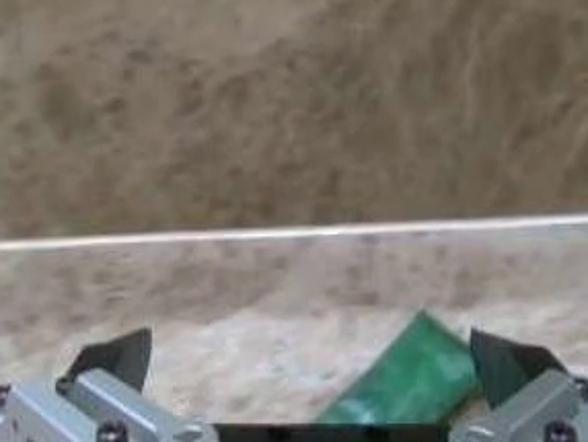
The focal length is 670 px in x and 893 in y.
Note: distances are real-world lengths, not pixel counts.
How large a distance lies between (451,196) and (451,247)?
19 mm

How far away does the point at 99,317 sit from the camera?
0.29m

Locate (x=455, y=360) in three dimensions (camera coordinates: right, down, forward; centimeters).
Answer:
(6.1, 3.9, 26.1)

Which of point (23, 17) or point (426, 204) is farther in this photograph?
point (426, 204)

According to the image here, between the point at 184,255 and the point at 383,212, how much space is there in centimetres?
9.8

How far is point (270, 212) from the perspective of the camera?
1.074 ft

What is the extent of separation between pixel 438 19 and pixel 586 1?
0.220ft

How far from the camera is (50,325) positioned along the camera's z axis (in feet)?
0.95

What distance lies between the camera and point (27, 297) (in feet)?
0.99

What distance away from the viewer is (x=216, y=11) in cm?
28.8

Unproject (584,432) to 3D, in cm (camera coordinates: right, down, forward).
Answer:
(5.9, 3.2, 13.9)

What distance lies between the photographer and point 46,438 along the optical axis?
0.462ft

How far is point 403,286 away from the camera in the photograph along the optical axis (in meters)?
0.31

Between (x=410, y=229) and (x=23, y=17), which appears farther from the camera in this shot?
(x=410, y=229)

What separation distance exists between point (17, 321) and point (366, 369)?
150 millimetres

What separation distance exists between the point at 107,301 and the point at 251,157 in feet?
0.27

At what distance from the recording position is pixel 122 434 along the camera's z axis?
5.18 inches

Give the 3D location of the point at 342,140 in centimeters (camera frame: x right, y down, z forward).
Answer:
(2.3, -2.9, 31.5)

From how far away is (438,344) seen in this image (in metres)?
0.27

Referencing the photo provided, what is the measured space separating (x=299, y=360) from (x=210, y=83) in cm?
10.0
